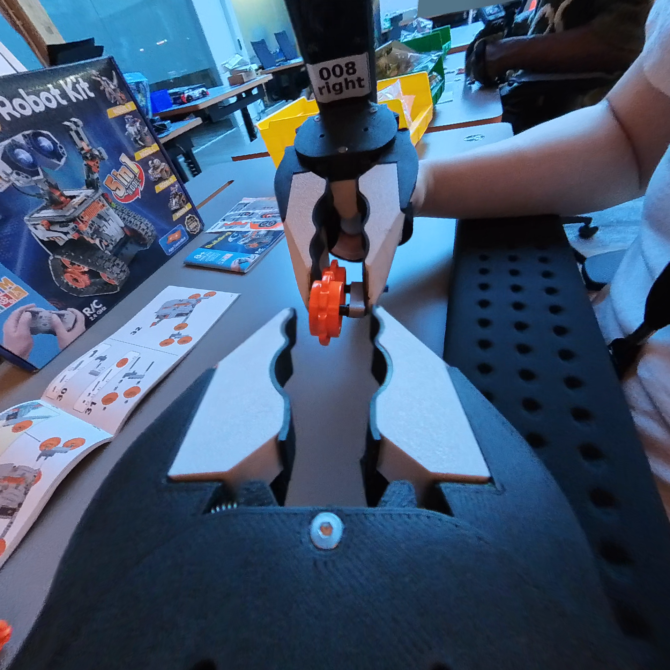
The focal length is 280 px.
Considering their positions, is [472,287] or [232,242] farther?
[232,242]

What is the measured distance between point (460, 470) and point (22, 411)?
0.374 m

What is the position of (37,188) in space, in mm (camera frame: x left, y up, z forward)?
(312, 154, 295)

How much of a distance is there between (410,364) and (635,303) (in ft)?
0.648

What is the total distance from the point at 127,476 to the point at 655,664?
18.0 centimetres

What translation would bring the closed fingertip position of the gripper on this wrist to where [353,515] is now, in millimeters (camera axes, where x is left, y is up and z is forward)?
(-4, -48, -100)

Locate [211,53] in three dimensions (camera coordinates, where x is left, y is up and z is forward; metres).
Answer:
(2.043, 4.681, 4.669)

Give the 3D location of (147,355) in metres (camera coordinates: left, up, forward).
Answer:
(0.195, -0.021, 0.291)

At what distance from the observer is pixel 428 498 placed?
0.211 ft

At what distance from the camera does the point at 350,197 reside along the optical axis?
20.8 cm

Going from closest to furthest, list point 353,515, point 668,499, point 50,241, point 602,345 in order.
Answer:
point 353,515 < point 668,499 < point 602,345 < point 50,241

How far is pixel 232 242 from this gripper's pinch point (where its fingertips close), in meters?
0.348

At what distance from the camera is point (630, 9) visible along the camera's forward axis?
0.587 metres

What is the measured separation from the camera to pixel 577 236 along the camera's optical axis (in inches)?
54.22

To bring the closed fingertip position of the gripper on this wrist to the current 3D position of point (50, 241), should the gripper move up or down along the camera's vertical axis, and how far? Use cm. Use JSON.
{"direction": "up", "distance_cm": 8.9}

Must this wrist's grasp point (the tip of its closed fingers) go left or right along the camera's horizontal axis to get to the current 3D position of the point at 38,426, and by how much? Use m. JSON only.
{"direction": "left", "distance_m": 0.252}

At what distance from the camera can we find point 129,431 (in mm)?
235

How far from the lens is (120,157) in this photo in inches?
14.22

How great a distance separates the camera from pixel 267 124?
0.550 m

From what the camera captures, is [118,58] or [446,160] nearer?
[446,160]

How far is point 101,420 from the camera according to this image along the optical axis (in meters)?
0.244

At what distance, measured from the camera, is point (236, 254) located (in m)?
0.403

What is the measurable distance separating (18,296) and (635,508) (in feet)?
1.656

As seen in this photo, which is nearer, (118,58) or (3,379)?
(3,379)

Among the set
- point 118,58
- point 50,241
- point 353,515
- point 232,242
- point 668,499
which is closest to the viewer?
point 353,515

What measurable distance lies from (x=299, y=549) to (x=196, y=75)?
262.04 inches

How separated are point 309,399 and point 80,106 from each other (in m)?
0.420
